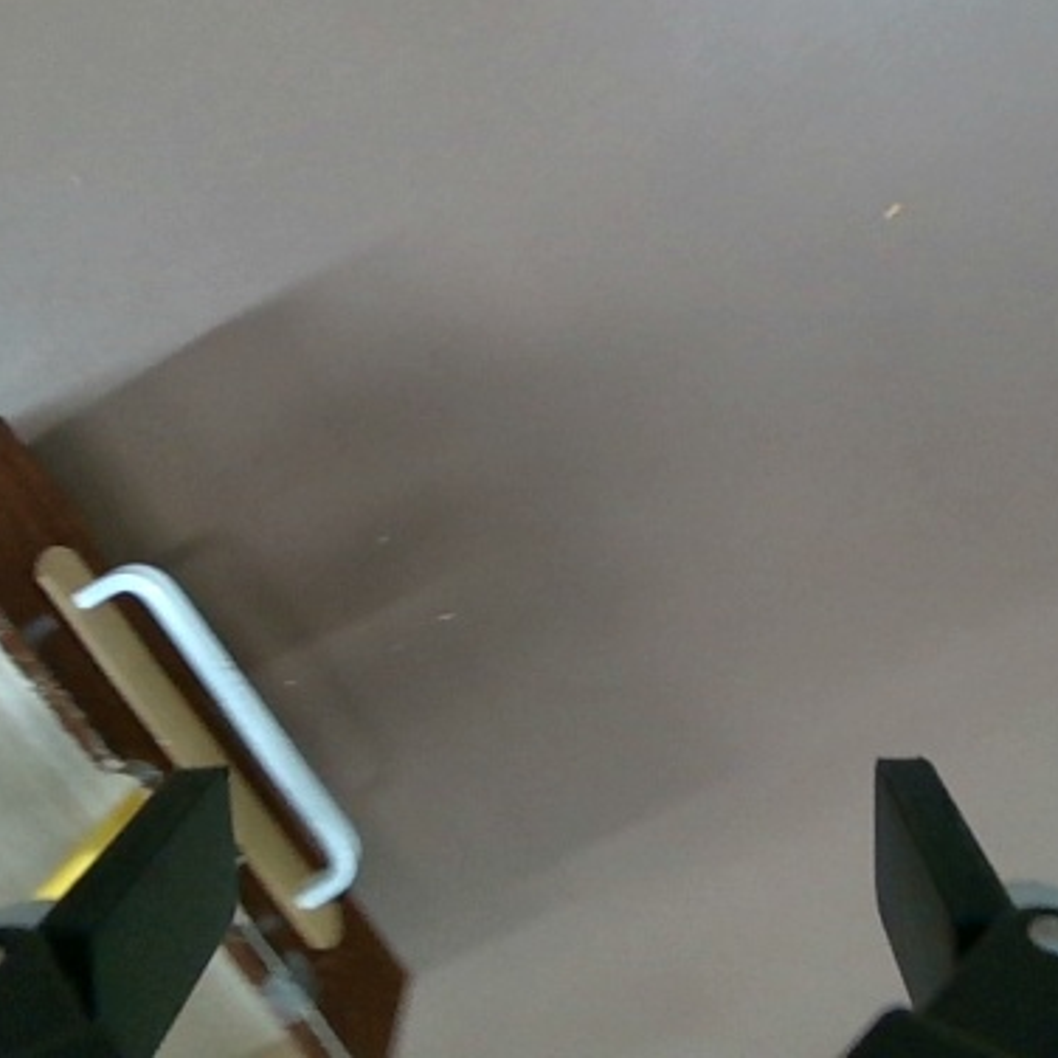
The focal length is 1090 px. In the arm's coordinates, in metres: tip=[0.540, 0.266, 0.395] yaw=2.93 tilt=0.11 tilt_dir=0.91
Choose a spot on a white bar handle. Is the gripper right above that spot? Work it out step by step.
White bar handle: at (161, 595)
Going straight down, the gripper lands at: (638, 332)
Gap right in the image: about -0.188 m
Gap up in the image: about -0.080 m
Image right, in the arm's axes = (cos(yaw), sin(yaw)) = (cos(2.93), sin(2.93)) = (-0.978, 0.210)
Image up, in the arm's axes = (-sin(yaw), cos(yaw)) = (-0.210, -0.978)
Move = gap right * image right + gap up * image up = -0.188 * (-0.978, 0.210) + (-0.080) * (-0.210, -0.978) = (0.201, 0.039) m
Goal = tip + move = (0.540, 0.266) + (0.201, 0.039) = (0.741, 0.305) m
Distance to move = sqrt(0.201^2 + 0.039^2) = 0.205 m
Lined up (within 0.02 m)? 0.205 >= 0.02, so no
